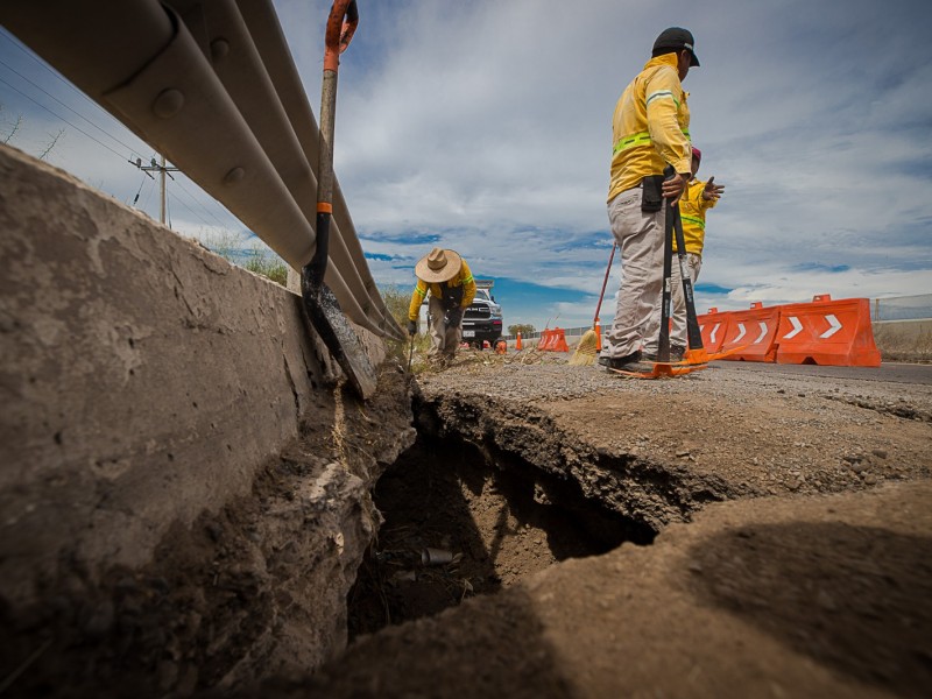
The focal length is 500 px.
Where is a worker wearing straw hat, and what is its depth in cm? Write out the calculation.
Location: (442, 299)
Edge pixels: (439, 360), (444, 249)
Size in the image = √((444 − 439)² + (360 − 249)²) = 111 px
Real size ≈ 104.3 cm
Depth = focal length × real size ÷ size in the image = 500 × 104.3 ÷ 111 = 469.8 cm
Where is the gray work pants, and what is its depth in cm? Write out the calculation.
Location: (636, 273)
Edge pixels: (633, 352), (639, 186)
Size in the image = √((639 − 633)² + (352 − 186)²) = 166 px
Real size ≈ 90.5 cm
Depth = focal length × real size ÷ size in the image = 500 × 90.5 ÷ 166 = 272.6 cm
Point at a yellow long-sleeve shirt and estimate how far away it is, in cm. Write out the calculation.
Location: (650, 126)
Edge pixels: (609, 200), (670, 54)
Size in the image = √((670 − 609)² + (200 − 54)²) = 158 px
Real size ≈ 82.8 cm
Depth = focal length × real size ÷ size in the image = 500 × 82.8 ÷ 158 = 262.0 cm
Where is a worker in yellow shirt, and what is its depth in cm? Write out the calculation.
Location: (645, 190)
Edge pixels: (625, 369), (666, 29)
Size in the image = √((666 − 625)² + (369 − 29)²) = 342 px
Real size ≈ 182.4 cm
Depth = focal length × real size ÷ size in the image = 500 × 182.4 ÷ 342 = 266.7 cm
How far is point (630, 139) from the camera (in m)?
2.673
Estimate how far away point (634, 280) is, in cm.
274.3
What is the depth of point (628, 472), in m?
1.618
